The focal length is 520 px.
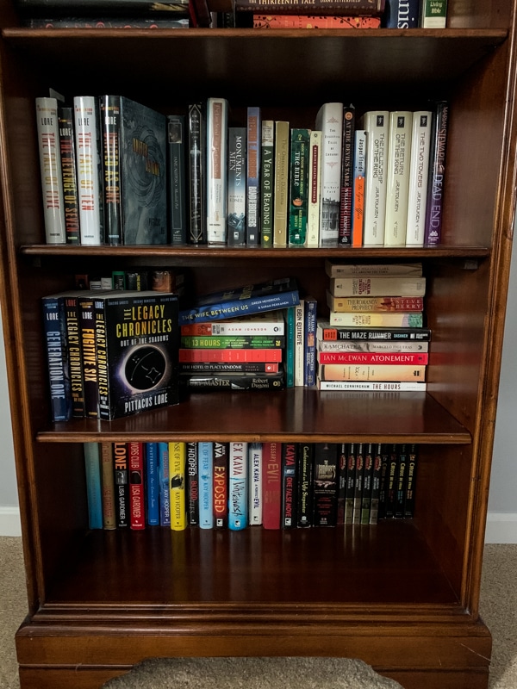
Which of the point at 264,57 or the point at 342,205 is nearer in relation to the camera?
the point at 264,57

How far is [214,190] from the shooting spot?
1.06 metres

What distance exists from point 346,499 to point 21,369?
31.8 inches

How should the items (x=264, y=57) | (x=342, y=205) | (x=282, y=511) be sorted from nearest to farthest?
(x=264, y=57) → (x=342, y=205) → (x=282, y=511)

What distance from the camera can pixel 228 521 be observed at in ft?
4.24

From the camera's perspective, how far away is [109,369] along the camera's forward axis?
40.5 inches

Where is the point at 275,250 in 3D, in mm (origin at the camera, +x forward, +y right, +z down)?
(923, 30, -166)

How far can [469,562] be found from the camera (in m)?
1.00

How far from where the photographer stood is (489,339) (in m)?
0.92

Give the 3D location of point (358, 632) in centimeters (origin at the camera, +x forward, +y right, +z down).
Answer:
(101, 19, 55)

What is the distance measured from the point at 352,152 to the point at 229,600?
3.06 ft

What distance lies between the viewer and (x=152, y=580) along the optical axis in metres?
1.10

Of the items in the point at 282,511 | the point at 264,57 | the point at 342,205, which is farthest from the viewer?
the point at 282,511

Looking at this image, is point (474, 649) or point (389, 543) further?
point (389, 543)

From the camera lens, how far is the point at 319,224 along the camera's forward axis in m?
1.08

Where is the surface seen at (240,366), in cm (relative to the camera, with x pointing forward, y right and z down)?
(120, -4, 5)

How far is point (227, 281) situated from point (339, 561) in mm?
703

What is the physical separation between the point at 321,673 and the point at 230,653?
8.4 inches

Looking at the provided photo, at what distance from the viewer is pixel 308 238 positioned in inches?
43.3

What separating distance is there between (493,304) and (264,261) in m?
0.54

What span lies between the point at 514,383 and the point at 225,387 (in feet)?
2.63

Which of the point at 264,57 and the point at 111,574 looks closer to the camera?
the point at 264,57

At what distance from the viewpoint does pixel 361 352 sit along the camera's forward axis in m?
1.18
